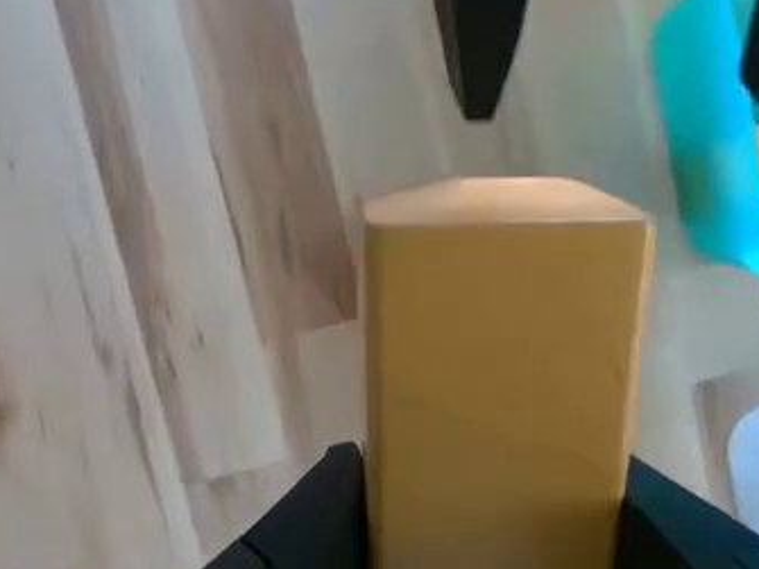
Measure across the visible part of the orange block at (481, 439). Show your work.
Actual size ≈ 2.9 cm
Opposite edges: (368, 439), (630, 439)
Apparent size = 630 - 368 = 262 px
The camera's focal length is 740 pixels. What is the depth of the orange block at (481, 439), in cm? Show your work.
Depth = focal length * actual size / apparent size = 740 * 2.9 / 262 = 8.2 cm
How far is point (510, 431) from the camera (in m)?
0.079
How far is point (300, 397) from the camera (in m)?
0.306
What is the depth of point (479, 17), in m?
0.110
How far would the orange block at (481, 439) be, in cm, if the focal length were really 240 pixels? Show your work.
Depth = focal length * actual size / apparent size = 240 * 2.9 / 262 = 2.7 cm
